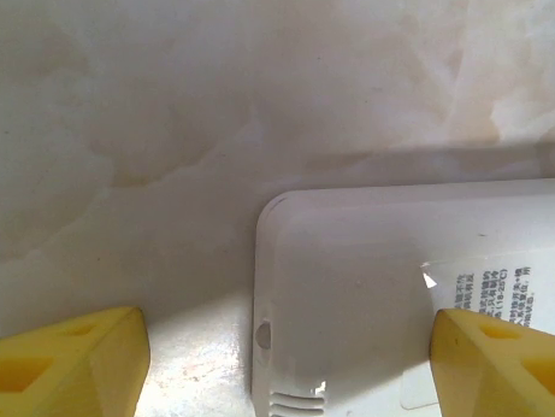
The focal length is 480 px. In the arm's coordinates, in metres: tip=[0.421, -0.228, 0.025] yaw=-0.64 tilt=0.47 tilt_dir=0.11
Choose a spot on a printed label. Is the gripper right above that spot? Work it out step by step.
Printed label: at (503, 286)
Going straight down, the gripper lands at: (288, 330)
Error right in the picture: about 0.044 m
Error up in the picture: about 0.008 m
Picture right, in the arm's axes = (cos(yaw), sin(yaw)) = (cos(-0.64), sin(-0.64)) = (0.802, -0.597)
Picture up, in the arm's axes = (-sin(yaw), cos(yaw)) = (0.597, 0.802)
Move = error right * picture right + error up * picture up = 0.044 * (0.802, -0.597) + 0.008 * (0.597, 0.802) = (0.040, -0.020) m
Goal = tip + move = (0.421, -0.228) + (0.040, -0.020) = (0.461, -0.248) m
Distance to move = sqrt(0.040^2 + (-0.020)^2) = 0.045 m
Lined up (within 0.02 m)? 0.045 >= 0.02, so no
